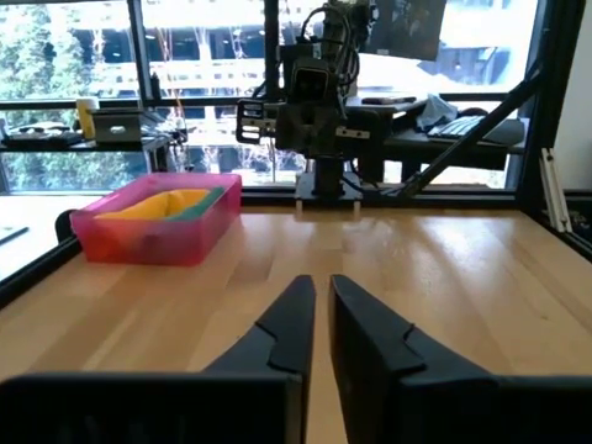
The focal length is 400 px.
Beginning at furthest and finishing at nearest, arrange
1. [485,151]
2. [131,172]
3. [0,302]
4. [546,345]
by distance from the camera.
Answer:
1. [131,172]
2. [485,151]
3. [0,302]
4. [546,345]

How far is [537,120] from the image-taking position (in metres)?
0.70

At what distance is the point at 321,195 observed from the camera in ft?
2.51

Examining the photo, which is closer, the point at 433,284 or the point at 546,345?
the point at 546,345

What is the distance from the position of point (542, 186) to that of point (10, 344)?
814 millimetres

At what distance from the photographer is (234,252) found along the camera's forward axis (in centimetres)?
58.0

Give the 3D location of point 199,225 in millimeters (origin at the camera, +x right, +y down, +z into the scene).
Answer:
(-129, 4, 528)

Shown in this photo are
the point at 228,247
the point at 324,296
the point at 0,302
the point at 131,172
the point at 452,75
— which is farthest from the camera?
the point at 131,172

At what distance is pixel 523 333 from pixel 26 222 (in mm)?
3927

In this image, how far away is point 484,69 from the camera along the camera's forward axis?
264.5cm

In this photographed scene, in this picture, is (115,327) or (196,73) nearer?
(115,327)

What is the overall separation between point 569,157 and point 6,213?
4413mm

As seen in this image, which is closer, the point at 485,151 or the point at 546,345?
the point at 546,345

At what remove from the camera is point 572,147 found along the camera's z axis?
8.618 feet

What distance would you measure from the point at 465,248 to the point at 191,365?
416 millimetres

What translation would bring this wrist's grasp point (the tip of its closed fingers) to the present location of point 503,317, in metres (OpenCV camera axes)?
(0.206, 0.078, 0.303)

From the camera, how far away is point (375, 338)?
0.230 ft

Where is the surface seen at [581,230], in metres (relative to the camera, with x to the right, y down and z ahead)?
(0.514, 0.015, 0.724)

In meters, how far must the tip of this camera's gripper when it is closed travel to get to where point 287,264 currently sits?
0.43

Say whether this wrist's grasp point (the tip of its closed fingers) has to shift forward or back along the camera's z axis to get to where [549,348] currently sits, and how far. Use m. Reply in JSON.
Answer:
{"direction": "forward", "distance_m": 0.255}

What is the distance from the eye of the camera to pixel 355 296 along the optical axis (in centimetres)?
8.9

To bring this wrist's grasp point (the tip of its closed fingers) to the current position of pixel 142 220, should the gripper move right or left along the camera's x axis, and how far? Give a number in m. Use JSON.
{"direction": "left", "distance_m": 0.214}

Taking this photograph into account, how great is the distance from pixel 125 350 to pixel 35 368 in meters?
0.08

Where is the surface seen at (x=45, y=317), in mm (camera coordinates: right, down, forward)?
(-273, 104, 422)

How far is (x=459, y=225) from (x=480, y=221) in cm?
4.2

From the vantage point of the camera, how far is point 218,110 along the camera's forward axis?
2.81 meters

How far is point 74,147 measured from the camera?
210.8 centimetres
